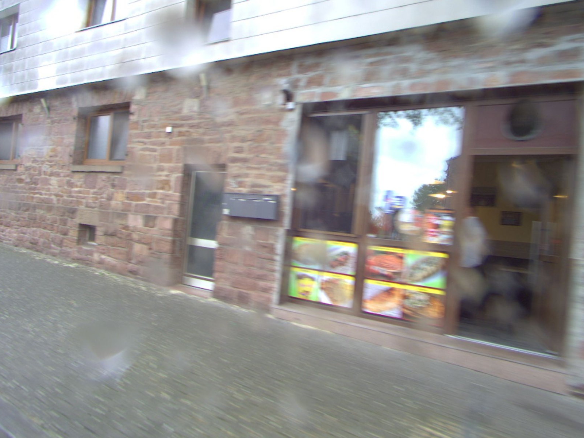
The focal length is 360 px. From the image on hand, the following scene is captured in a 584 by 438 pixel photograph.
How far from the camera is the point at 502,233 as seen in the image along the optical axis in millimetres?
9394

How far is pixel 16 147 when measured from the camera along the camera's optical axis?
9.27 m

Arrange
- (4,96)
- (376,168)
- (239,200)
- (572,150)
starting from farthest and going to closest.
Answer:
(4,96)
(239,200)
(376,168)
(572,150)

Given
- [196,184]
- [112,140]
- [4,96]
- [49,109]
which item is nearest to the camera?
[196,184]

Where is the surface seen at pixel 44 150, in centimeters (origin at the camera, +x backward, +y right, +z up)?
(-812, -568, 150)

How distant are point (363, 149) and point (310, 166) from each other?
0.81 m

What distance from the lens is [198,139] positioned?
6062 millimetres

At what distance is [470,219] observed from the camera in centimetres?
528

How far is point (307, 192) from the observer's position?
5606mm

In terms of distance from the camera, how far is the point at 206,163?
5947 mm

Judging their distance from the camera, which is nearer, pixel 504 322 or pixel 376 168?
pixel 376 168

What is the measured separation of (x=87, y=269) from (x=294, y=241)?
14.4 ft

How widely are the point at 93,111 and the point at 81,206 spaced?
6.59 ft

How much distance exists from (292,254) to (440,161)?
6.51 metres

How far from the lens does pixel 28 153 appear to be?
8.42 m

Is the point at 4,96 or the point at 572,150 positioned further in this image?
the point at 4,96

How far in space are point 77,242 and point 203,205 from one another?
2.72 meters

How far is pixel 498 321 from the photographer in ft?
18.9

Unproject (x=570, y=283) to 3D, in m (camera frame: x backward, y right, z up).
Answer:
(-3.77, 2.85, -0.63)

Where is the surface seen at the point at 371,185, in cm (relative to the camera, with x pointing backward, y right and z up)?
(-490, 106, 43)

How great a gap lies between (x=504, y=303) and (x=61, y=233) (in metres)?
9.68

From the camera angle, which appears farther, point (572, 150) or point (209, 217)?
point (209, 217)

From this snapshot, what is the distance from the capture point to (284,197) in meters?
5.27
